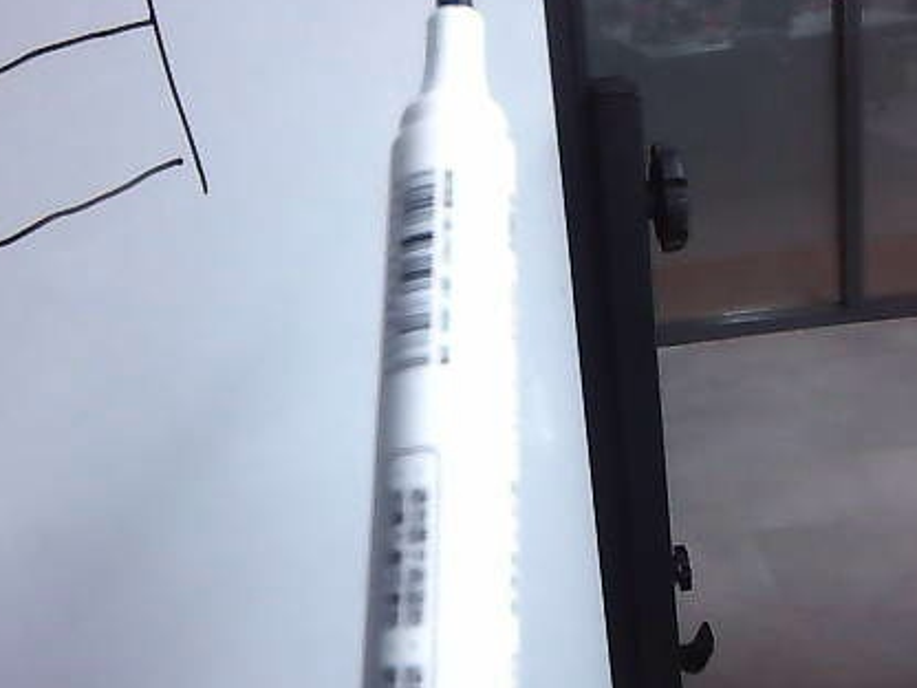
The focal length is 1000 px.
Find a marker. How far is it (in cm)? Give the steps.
Pixel: (444, 622)
Edges: (378, 446), (516, 453)
Apparent span = √((516 - 378)² + (453 - 446)²) = 138 px
Real span ≈ 1.4 cm
Distance from the camera = focal length · real span / apparent span = 1000 · 1.4 / 138 = 10.1 cm
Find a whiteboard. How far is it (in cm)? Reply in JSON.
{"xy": [120, 84], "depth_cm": 42.4}
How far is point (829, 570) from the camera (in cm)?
205.8
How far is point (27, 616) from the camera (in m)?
0.519
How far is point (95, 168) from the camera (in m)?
0.436
